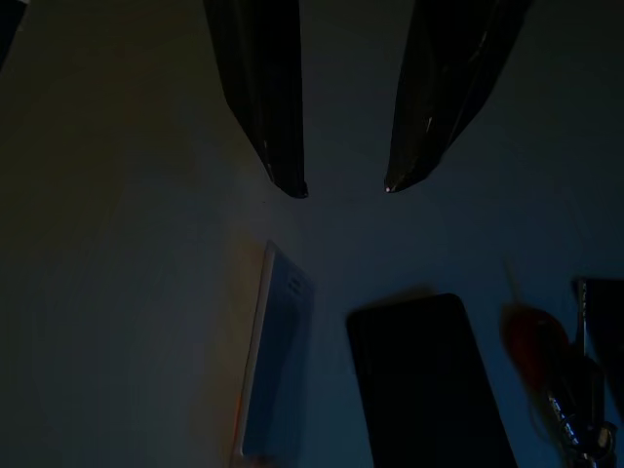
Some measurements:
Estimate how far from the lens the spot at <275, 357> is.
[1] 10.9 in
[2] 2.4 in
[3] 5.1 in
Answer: 2
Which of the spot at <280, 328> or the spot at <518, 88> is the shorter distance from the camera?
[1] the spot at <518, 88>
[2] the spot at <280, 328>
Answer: 2
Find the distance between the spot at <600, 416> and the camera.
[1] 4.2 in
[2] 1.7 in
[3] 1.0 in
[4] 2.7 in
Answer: 4
